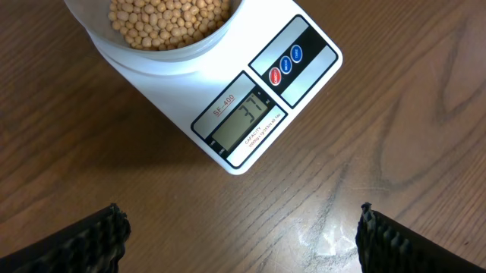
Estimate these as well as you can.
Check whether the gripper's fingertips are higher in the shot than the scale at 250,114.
No.
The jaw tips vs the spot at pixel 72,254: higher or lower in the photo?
In the photo, the jaw tips appear higher than the spot at pixel 72,254.
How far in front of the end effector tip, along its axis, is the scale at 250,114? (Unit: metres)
About 0.131 m along the axis.
